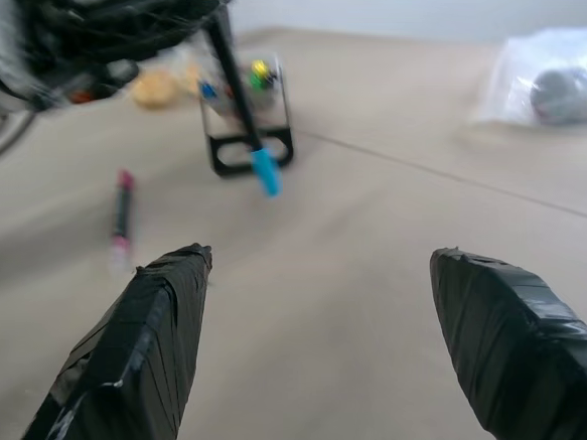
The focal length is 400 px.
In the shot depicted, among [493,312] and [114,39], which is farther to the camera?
[114,39]

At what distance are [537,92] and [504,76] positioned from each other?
0.04 m

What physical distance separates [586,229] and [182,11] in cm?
27.4

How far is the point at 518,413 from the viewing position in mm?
65

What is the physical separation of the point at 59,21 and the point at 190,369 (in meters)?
0.19

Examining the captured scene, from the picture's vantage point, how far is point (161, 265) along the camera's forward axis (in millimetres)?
82

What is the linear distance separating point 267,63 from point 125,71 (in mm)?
171

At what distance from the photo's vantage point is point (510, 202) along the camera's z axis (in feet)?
0.95

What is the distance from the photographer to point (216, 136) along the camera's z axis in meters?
0.36

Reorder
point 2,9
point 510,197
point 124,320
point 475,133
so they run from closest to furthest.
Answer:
point 124,320 → point 2,9 → point 510,197 → point 475,133

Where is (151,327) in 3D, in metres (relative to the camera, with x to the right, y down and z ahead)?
(-0.022, 0.017, 0.061)

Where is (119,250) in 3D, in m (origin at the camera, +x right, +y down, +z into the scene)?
(-0.129, 0.022, 0.288)

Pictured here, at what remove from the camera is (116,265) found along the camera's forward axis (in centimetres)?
28.0

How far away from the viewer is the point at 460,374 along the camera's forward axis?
0.274 ft

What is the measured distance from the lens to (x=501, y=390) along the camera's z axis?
0.223ft

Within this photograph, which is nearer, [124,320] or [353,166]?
[124,320]

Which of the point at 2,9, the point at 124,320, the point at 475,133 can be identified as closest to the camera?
the point at 124,320

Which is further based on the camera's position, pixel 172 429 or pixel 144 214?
pixel 144 214

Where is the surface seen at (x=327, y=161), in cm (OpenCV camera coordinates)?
(3.2, -5.4, 36.9)

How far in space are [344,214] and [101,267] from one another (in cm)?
18.3

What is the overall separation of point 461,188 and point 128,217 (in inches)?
10.48

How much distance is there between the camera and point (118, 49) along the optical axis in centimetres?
19.6

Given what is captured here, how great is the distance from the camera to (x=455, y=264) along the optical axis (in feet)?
0.29
